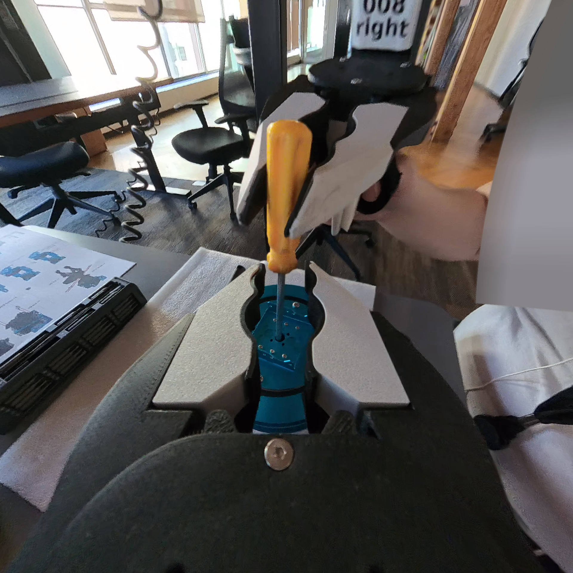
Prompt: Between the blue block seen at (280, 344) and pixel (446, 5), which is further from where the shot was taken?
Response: Looking at pixel (446, 5) and the blue block seen at (280, 344), the one further back is pixel (446, 5).

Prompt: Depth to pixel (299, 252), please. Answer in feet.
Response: The estimated depth of pixel (299, 252) from the camera is 4.2 feet.

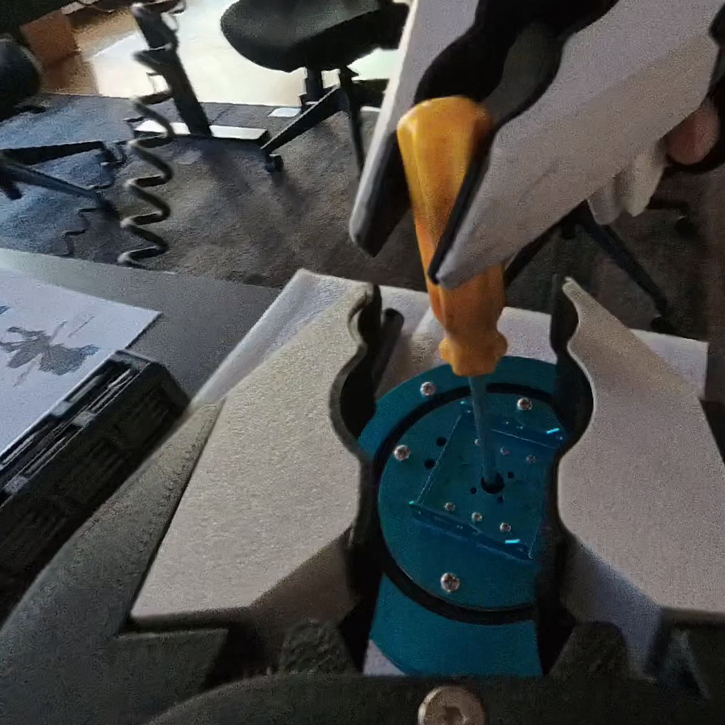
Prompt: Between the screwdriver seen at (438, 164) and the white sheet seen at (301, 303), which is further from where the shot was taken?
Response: Looking at the white sheet seen at (301, 303) and the screwdriver seen at (438, 164), the one further back is the white sheet.

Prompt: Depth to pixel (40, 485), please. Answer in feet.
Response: The estimated depth of pixel (40, 485) from the camera is 1.0 feet.

